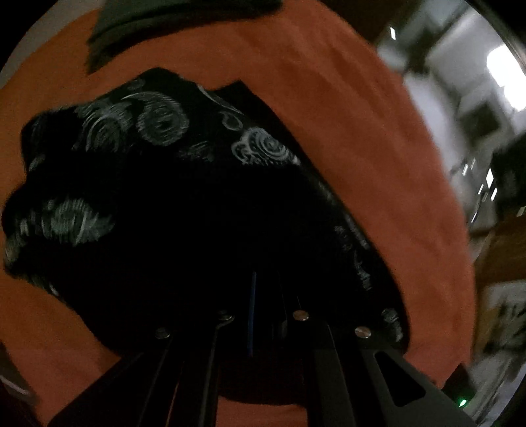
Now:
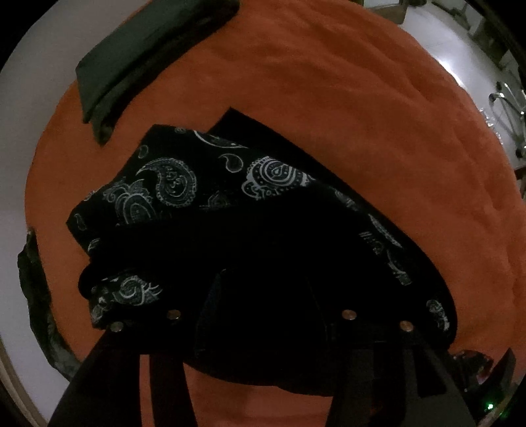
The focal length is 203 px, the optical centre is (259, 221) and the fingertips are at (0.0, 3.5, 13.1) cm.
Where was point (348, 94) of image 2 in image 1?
[344, 111]
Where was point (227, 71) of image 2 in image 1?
[245, 52]
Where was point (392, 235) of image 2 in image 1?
[362, 237]
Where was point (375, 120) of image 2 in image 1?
[361, 139]
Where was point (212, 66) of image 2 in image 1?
[233, 43]
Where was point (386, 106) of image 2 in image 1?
[372, 131]
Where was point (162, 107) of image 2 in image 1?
[171, 56]
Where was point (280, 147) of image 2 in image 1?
[275, 129]
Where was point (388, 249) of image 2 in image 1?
[356, 249]
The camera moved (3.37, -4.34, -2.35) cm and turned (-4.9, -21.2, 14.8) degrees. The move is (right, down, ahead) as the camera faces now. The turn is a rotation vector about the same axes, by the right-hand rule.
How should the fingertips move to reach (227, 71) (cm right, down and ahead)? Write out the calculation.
In image 1: (245, 52)
Lens distortion: too large to triangulate
Estimated depth ≈ 20.0 cm
Right of the camera ≈ -4.0 cm
Down from the camera ≈ -18.7 cm
Offset = (right, down, depth) − fingertips = (-4.0, -18.7, 20.0) − (0.0, 3.5, 13.1) = (-4.0, -22.2, 6.9) cm
Is that point where the fingertips would close? no
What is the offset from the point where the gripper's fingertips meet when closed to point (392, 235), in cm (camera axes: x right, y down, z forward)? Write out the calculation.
In image 1: (362, 237)
Lens distortion: large, but it has little effect on this depth
Corrected for the turn = (362, 237) rotated by (4.9, 21.2, -14.8) degrees = (483, 174)
Disparity in x = 483 − 392 = 91 px
Pixels from centre = 483 − 259 = 224 px
Depth = (focal length × move right − pixels from centre × move ahead) ÷ disparity = (203 × 3.37 − 224 × (-2.35)) ÷ 91 = (684.11 − (-526.4)) ÷ 91 = 1210.51 ÷ 91 = 13.3 cm
Right of the camera ≈ 10.4 cm
Down from the camera ≈ 1.1 cm
Offset = (right, down, depth) − fingertips = (10.4, 1.1, 13.3) − (0.0, 3.5, 13.1) = (10.4, -2.4, 0.2) cm
Is that point where the fingertips would close? no
